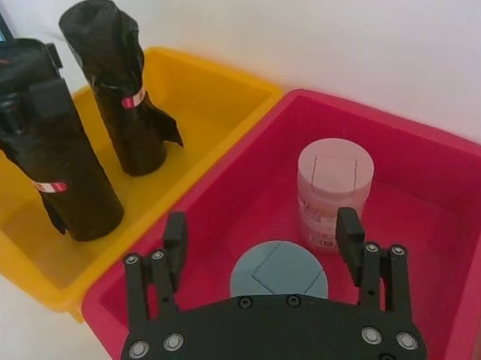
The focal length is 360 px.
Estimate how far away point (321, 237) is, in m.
0.258
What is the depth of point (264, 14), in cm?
31.1
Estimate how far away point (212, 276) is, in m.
0.266
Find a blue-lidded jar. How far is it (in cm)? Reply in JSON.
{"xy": [279, 270], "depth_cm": 18.2}
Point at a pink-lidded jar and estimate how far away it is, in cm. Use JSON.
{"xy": [335, 193], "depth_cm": 22.1}
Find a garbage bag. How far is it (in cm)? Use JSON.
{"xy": [58, 155], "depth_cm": 23.1}
